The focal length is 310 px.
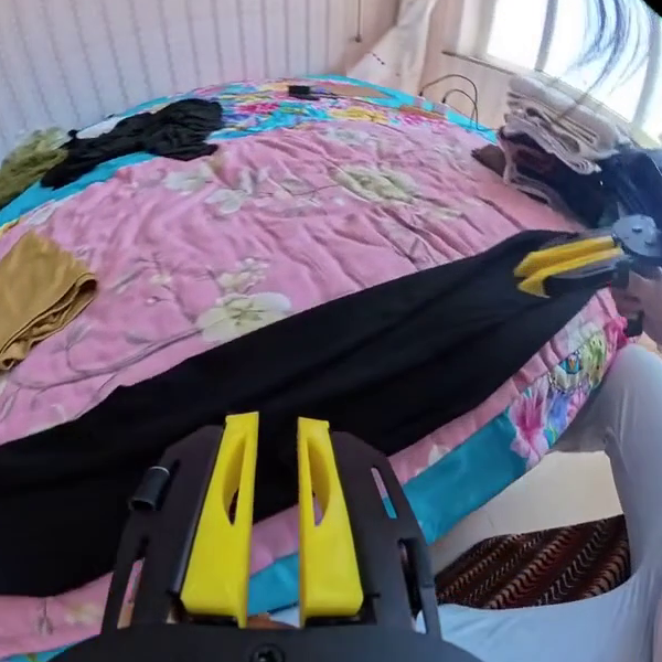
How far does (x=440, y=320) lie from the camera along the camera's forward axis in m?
0.415

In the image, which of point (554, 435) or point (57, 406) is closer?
point (57, 406)

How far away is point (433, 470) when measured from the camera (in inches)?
12.94

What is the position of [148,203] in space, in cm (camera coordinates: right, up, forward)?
(-36.5, 29.3, 57.5)

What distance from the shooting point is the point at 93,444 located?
251 mm

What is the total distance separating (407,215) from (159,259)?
0.457 metres

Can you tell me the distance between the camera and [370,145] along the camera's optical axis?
2.775ft

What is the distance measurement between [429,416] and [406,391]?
0.039 metres

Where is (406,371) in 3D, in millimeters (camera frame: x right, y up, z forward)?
(89, -44, 360)

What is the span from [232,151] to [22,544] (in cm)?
90.1

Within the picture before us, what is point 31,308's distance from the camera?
14.70 inches

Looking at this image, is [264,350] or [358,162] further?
[358,162]

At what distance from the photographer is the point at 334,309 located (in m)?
0.404

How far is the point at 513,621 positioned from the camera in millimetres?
195

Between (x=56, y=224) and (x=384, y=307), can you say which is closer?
(x=384, y=307)

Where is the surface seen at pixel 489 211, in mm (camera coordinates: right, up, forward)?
(365, 290, 673)

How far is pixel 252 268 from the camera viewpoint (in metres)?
0.445

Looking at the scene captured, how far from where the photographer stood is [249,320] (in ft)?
1.259

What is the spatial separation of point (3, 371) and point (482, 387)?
2.235 feet

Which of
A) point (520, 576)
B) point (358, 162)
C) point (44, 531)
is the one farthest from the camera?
point (358, 162)

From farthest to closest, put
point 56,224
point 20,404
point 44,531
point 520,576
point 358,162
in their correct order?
1. point 358,162
2. point 56,224
3. point 520,576
4. point 20,404
5. point 44,531

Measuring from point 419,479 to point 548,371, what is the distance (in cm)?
28.8

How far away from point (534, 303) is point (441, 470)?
335 mm
